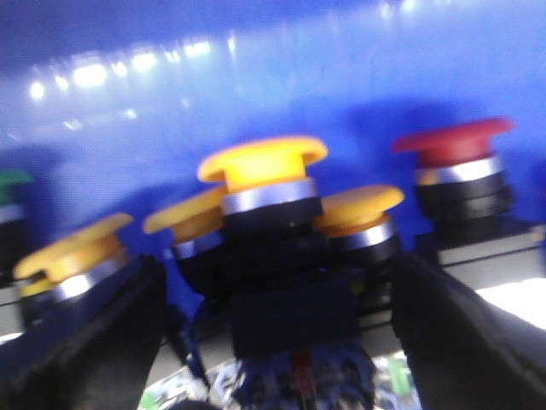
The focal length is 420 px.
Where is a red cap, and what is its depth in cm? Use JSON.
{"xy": [459, 144], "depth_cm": 12.9}
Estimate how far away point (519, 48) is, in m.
0.153
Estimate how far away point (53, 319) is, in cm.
7.5
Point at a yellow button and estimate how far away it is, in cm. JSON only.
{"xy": [277, 160], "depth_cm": 10.8}
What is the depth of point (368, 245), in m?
0.126
